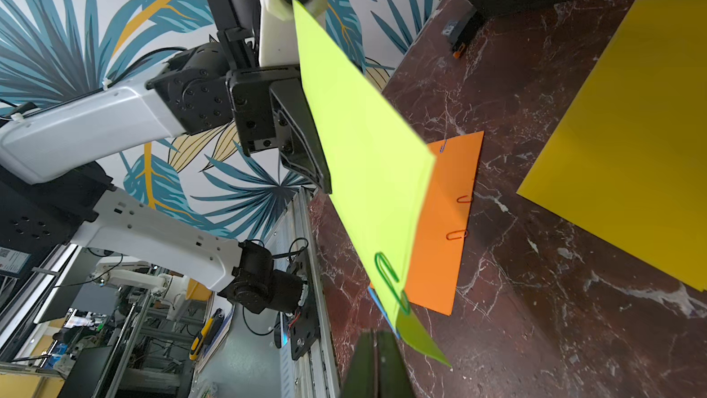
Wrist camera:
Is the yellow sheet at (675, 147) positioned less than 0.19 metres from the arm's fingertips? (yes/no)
no
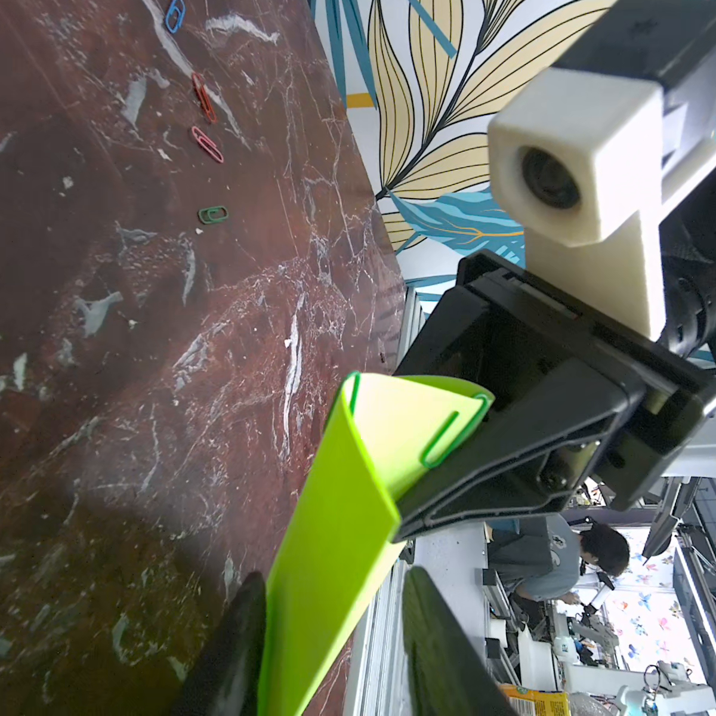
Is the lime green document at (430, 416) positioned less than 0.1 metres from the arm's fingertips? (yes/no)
yes
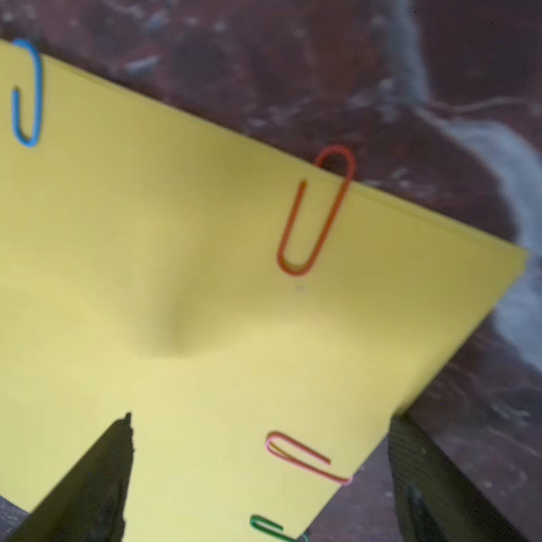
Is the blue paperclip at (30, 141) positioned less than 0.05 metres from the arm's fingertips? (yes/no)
no
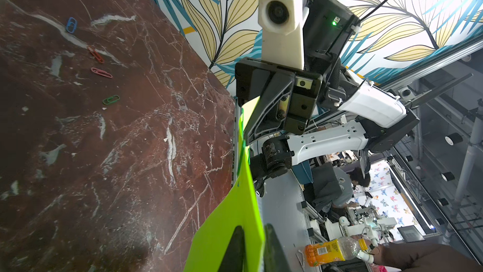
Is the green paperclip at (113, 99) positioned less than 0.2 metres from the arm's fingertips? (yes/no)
no
